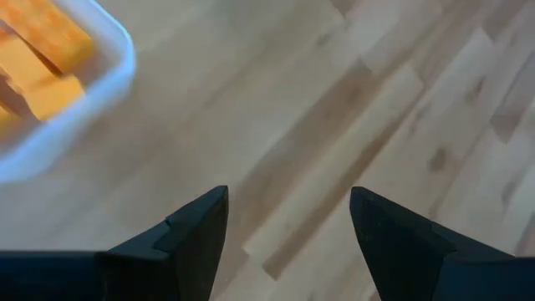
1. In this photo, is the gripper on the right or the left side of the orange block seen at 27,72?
Right.
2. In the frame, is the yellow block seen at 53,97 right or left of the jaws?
Left.
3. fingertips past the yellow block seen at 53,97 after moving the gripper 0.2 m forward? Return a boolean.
True
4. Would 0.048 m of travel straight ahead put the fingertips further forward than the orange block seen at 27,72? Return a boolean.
False
